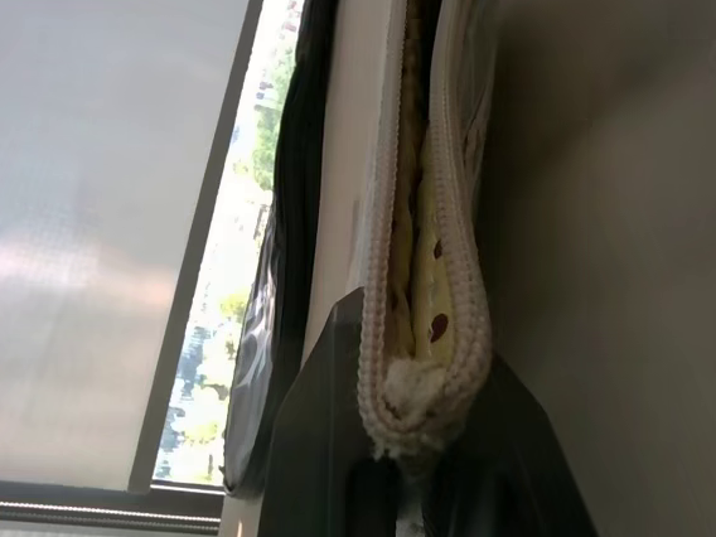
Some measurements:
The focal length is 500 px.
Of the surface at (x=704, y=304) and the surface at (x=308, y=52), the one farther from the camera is the surface at (x=308, y=52).
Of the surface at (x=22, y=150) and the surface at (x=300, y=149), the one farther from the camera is the surface at (x=22, y=150).
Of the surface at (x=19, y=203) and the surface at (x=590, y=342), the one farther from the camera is the surface at (x=19, y=203).
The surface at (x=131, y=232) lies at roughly 32.5 inches from the camera.
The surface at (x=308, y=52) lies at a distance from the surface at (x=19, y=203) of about 22.0 inches.
